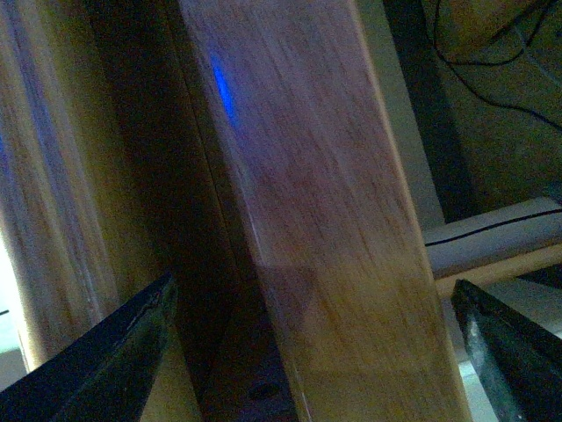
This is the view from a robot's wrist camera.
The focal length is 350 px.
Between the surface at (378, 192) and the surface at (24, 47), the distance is 3.9 inches.
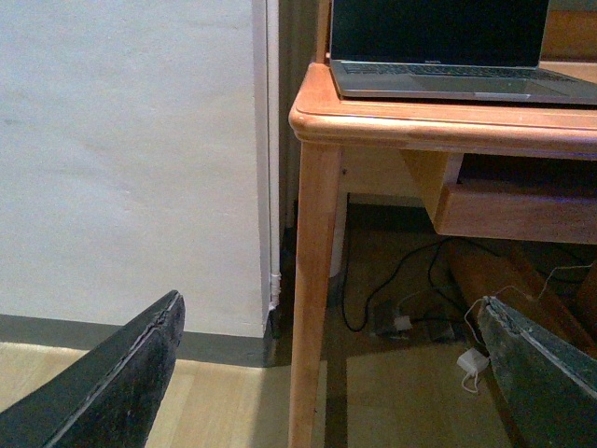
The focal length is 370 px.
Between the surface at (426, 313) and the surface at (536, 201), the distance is 35.6 inches.
